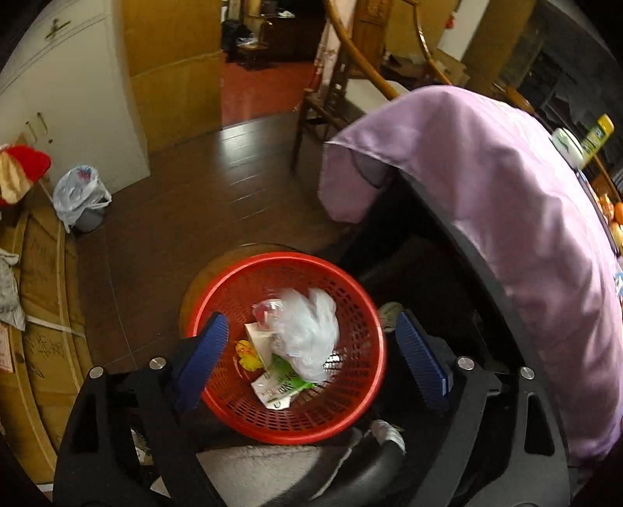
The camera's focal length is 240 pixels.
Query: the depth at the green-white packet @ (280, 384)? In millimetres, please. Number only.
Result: 291
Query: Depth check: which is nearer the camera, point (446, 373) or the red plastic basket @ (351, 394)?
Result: point (446, 373)
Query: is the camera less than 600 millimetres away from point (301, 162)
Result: No.
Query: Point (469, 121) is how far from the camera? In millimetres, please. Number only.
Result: 158
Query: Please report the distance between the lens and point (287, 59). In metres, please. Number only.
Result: 2.40
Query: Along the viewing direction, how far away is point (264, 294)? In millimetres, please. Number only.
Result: 322
